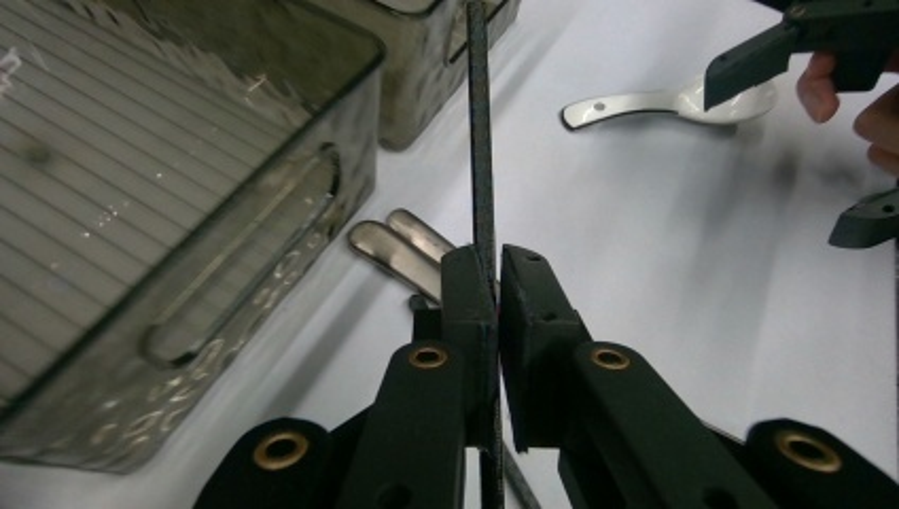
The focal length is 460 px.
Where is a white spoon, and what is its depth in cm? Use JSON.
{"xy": [751, 102], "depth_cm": 26.5}
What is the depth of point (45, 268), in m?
0.177
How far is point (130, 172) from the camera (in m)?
0.202
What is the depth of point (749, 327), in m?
0.217
